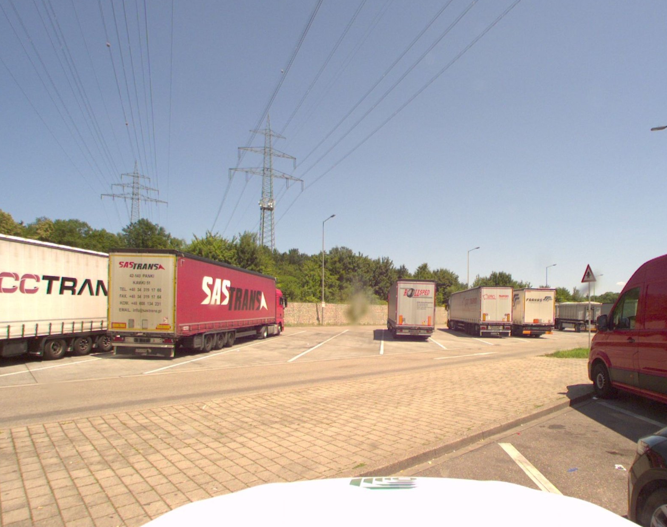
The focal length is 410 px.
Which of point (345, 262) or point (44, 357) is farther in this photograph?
point (345, 262)

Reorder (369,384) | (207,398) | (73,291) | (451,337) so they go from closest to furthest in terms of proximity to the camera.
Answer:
1. (207,398)
2. (369,384)
3. (73,291)
4. (451,337)

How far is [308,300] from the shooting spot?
5122cm

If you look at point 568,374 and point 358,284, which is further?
point 358,284

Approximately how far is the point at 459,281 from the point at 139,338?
210 ft

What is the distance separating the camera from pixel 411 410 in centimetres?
607

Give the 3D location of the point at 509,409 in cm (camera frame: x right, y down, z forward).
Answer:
(279, 227, 602)

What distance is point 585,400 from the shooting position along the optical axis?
7103mm

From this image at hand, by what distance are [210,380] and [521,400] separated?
7.56 metres

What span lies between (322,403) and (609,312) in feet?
18.4

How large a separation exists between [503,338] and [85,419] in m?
29.6

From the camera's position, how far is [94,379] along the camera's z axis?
37.9ft

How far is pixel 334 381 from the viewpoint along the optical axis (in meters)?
9.90

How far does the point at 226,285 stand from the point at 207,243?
2753cm

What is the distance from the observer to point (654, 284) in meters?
5.92

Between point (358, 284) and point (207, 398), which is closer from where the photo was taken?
point (207, 398)

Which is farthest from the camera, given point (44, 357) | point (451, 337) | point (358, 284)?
point (358, 284)

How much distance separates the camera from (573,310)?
4422 centimetres

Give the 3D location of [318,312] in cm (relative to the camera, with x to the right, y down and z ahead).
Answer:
(-160, 576, 4885)

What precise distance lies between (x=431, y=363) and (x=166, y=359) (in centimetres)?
998

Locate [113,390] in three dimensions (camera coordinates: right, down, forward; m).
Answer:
(-4.85, 2.82, 9.47)

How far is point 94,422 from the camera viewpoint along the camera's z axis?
5.74m

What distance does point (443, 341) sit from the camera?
2661 centimetres
